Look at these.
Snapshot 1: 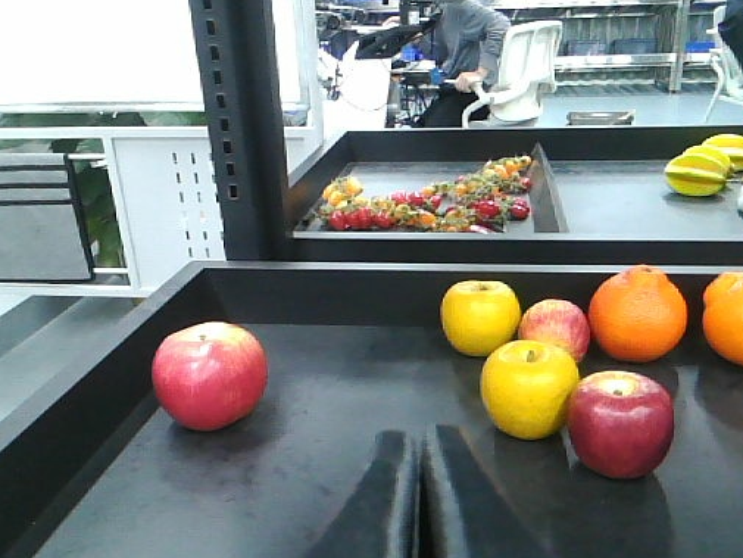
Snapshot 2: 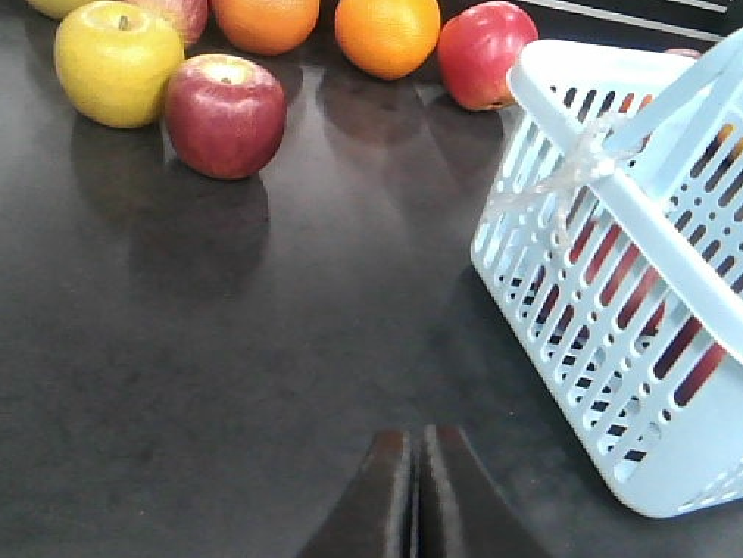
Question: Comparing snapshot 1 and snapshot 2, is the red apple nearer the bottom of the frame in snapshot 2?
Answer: No.

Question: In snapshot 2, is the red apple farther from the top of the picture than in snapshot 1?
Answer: No.

